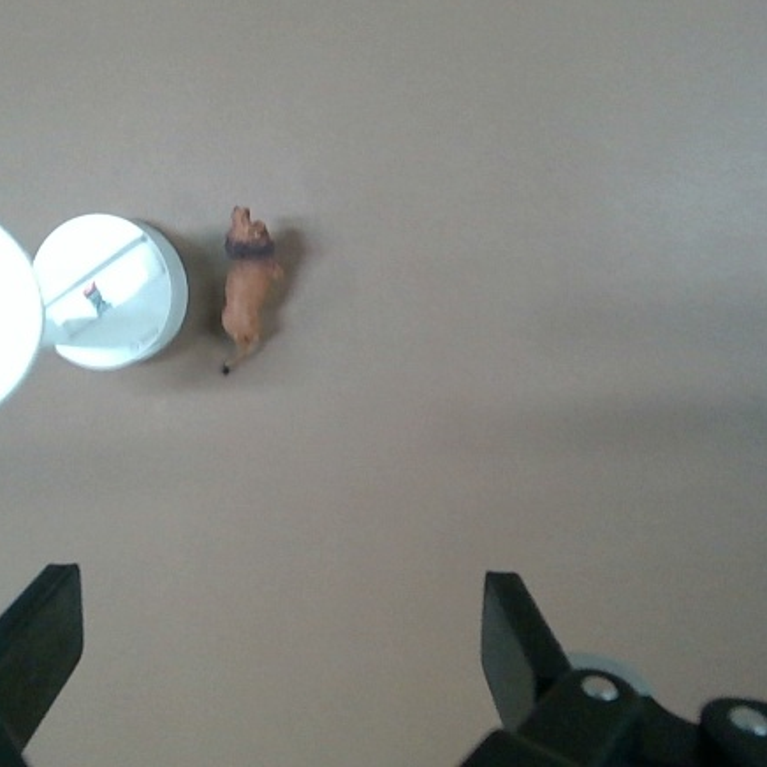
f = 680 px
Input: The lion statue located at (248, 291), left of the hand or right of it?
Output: From what I can see, left.
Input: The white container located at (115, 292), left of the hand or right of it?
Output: From what I can see, left.
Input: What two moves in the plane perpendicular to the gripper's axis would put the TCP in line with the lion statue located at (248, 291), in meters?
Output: Shift 0.045 m left and 0.077 m up.
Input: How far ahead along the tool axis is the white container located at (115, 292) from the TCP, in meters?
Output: 0.376 m forward.
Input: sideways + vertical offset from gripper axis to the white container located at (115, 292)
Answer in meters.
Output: Shift 0.155 m left and 0.076 m up.
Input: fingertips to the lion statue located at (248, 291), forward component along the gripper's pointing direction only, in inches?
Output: Something like 12.9 in.
